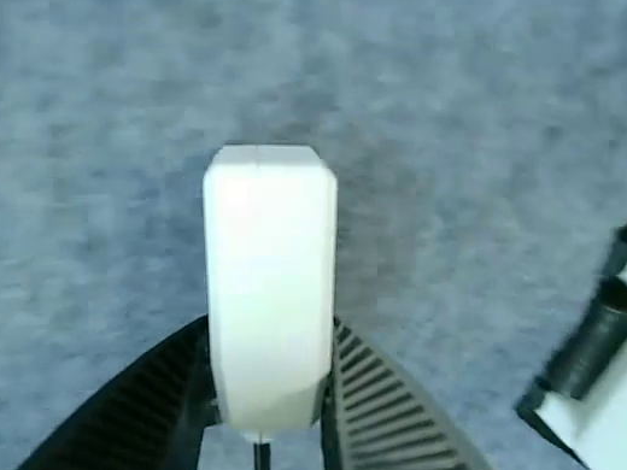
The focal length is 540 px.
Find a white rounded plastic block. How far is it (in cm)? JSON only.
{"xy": [268, 194], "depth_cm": 9.5}
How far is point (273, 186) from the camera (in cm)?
9.4
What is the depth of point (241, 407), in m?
0.110
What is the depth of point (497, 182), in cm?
13.4
